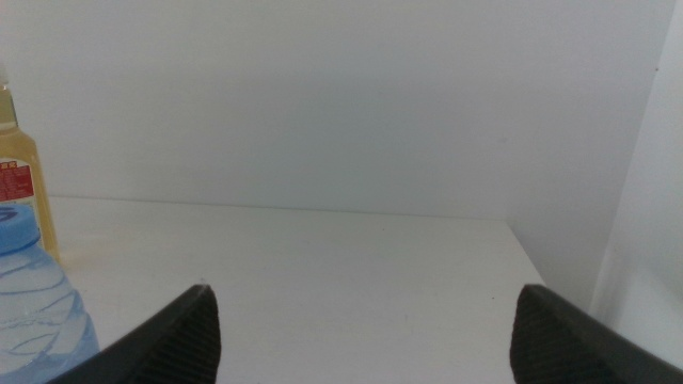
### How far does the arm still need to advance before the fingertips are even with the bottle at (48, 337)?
9.4 cm

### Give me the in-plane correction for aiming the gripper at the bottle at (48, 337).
Left by 14.9 cm / down by 7.7 cm

